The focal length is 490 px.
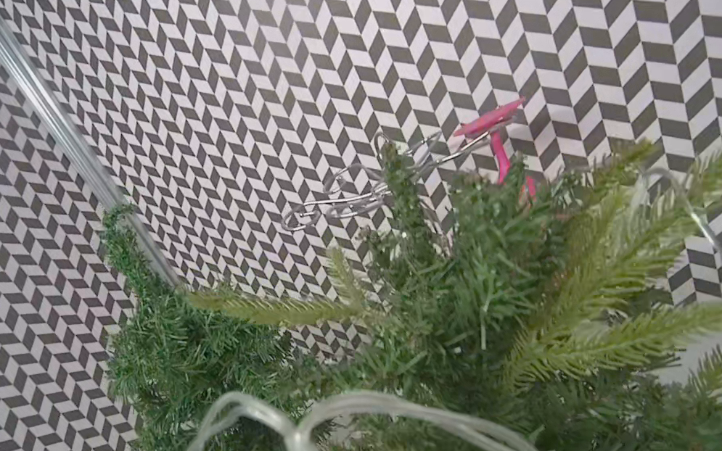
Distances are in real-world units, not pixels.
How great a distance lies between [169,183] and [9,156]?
0.893ft

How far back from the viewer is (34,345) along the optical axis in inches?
28.60

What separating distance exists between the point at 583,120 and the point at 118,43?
640 mm

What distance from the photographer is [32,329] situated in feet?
2.392

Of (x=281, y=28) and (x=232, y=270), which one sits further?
(x=232, y=270)

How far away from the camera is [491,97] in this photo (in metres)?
0.608

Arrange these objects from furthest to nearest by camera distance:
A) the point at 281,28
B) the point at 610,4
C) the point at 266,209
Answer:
the point at 266,209
the point at 281,28
the point at 610,4

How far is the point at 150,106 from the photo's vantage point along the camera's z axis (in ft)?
2.496

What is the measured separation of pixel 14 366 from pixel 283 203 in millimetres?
503

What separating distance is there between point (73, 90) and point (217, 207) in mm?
316

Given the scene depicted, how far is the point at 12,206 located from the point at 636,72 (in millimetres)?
878

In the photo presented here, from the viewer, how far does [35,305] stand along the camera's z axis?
741 mm

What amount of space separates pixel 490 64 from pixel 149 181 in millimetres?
587

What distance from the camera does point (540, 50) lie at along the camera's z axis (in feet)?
1.880

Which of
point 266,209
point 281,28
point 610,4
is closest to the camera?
point 610,4

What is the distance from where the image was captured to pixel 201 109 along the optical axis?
729mm

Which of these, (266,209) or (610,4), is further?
(266,209)

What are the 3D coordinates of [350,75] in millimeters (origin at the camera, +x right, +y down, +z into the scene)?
(-18, -173, 639)

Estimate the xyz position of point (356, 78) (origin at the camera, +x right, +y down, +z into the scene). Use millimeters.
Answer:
(-11, -168, 639)

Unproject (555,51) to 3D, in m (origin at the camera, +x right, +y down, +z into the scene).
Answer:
(0.194, -0.165, 0.570)

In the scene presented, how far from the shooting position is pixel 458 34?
0.585m

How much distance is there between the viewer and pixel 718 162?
0.202 meters

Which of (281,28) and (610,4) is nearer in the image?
(610,4)
